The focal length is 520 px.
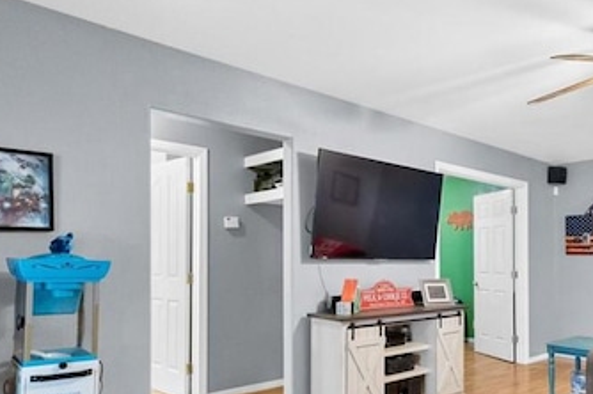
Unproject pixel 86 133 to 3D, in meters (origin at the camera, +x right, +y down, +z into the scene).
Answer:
(-1.09, -0.31, 3.14)

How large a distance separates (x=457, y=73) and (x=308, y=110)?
3.71 feet

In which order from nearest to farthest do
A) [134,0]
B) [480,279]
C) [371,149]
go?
[134,0]
[371,149]
[480,279]

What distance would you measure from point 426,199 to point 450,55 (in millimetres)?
1515

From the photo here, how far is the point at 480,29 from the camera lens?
287cm

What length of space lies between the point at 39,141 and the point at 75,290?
31.7 inches

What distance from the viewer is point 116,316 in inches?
121

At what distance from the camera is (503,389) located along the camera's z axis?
4436 mm

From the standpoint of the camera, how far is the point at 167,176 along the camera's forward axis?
17.1ft

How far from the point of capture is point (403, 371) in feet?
12.8

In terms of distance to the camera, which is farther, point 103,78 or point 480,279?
point 480,279

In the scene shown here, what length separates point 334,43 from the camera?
322 centimetres

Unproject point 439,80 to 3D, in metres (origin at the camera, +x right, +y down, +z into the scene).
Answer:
(1.03, -0.81, 3.65)

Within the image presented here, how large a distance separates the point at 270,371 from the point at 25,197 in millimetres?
2832

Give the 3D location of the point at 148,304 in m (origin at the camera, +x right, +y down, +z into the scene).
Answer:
(-0.84, 0.65, 3.21)

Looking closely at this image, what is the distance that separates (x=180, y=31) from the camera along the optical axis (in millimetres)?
3233

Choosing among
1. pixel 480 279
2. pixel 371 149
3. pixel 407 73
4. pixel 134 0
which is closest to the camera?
pixel 134 0

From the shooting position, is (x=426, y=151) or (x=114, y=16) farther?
(x=426, y=151)

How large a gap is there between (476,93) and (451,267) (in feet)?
12.3

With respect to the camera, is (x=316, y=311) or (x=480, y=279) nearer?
(x=316, y=311)

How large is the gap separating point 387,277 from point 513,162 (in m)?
2.37

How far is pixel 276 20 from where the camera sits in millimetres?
3006

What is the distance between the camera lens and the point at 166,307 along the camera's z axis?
5.02m
